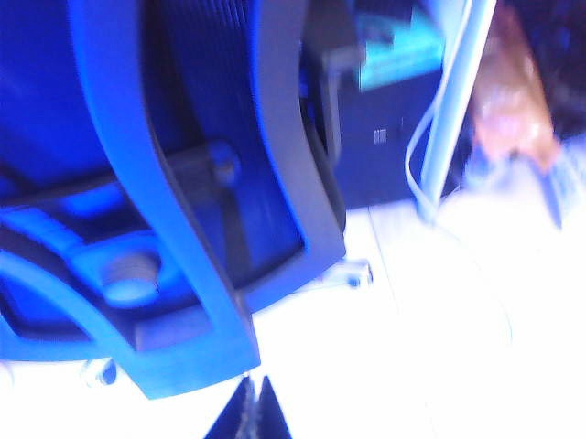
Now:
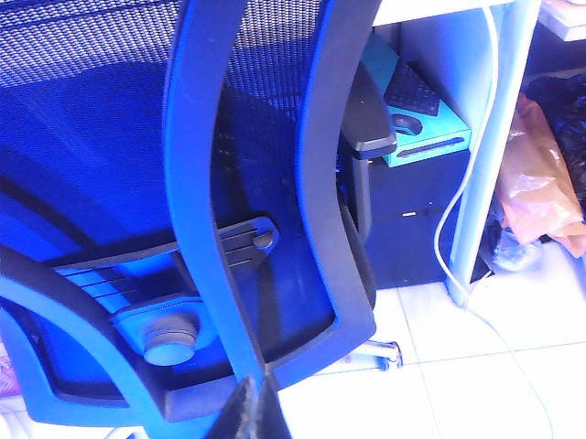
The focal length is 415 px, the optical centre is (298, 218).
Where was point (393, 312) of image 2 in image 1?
[363, 231]
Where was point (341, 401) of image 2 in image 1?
[314, 318]
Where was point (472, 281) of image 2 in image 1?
[441, 196]
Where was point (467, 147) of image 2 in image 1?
[441, 57]
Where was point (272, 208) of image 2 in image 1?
[229, 132]
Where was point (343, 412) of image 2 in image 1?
[317, 327]
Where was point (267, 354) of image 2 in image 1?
[237, 281]
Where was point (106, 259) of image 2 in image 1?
[44, 193]
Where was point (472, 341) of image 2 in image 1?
[440, 255]
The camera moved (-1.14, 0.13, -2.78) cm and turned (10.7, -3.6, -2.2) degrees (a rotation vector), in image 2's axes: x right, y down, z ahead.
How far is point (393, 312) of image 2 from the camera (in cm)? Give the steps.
Match in image 1: (363, 231)
Lens distortion: small
With the camera's turn undone = (363, 231) rotated by (-10.7, 3.6, 2.2) degrees = (390, 314)
Parallax in x = 390 - 393 = -3 px, too small to triangulate
Depth ~ 105.8 cm
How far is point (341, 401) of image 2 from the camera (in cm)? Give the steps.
Match in image 1: (314, 318)
Lens distortion: small
With the camera's turn undone = (314, 318) rotated by (-10.7, 3.6, 2.2) degrees = (337, 407)
Parallax in y = 407 - 401 = 6 px, too small to triangulate
Depth ~ 92.5 cm
